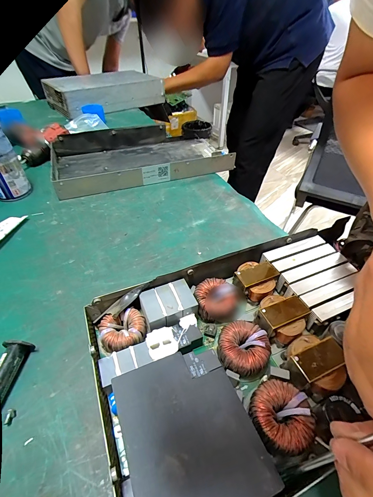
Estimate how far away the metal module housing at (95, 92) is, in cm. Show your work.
Edge pixels: (47, 101), (164, 87)
Physical span ~ 43.6 cm
Span in the image = sqrt((164 - 47)**2 + (101 - 87)**2) = 118 px
Focal length ~ 250 px
Depth = focal length * physical span / span in the image = 250 * 43.6 / 118 = 92.4 cm
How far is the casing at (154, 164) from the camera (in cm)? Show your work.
Edge pixels: (53, 187), (235, 156)
Physical span ~ 43.7 cm
Span in the image = sqrt((235 - 53)**2 + (187 - 156)**2) = 185 px
Depth = focal length * physical span / span in the image = 250 * 43.7 / 185 = 59.1 cm
